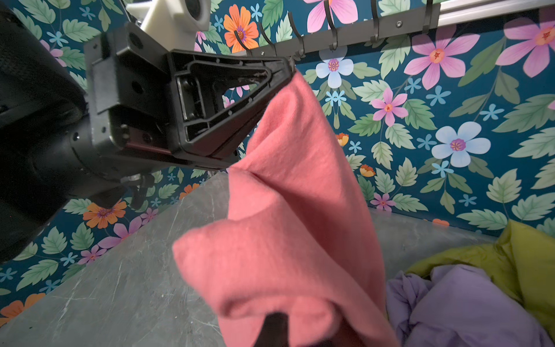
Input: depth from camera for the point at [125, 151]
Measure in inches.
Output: 4.1
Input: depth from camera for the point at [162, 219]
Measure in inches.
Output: 25.8
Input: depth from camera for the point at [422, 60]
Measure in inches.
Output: 14.1
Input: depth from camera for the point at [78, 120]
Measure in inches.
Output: 5.3
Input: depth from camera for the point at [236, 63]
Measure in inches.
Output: 5.2
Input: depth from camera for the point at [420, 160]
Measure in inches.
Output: 17.2
